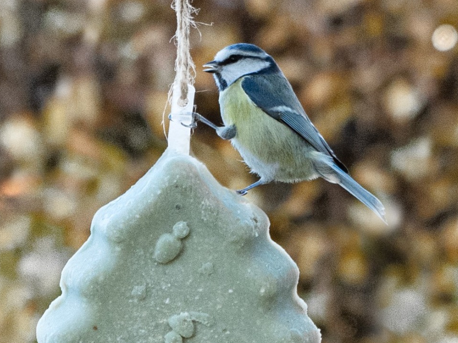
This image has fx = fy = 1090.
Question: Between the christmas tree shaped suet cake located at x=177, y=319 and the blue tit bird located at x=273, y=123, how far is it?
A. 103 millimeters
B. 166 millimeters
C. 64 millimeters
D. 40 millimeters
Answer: A.

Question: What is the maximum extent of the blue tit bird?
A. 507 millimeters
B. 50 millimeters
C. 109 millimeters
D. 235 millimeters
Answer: C.

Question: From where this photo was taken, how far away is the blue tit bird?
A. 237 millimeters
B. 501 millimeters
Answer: B.

